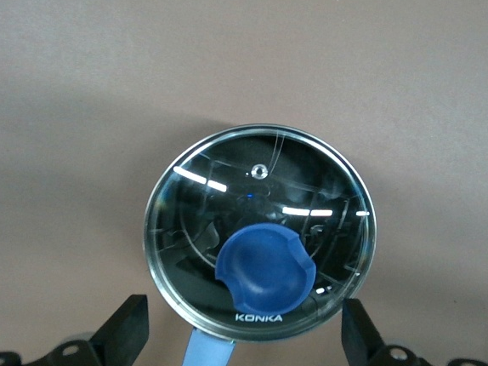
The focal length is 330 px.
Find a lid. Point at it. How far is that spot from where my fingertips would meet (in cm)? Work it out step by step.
Where the fingertips would meet: at (245, 316), depth ≈ 16.4 cm
Lid: at (255, 175), depth ≈ 26.4 cm
Forward = object depth - fingertip depth = 26.4 - 16.4 = 10.0 cm
Right of the fingertips ≈ 0.2 cm
Down from the fingertips ≈ -7.5 cm
Distance = √(forward² + right² + down²) = √(10.0² + 0.2² + (-7.5)²) = 12.5 cm
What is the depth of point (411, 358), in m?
0.102
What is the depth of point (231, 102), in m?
0.303
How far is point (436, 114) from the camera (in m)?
0.317
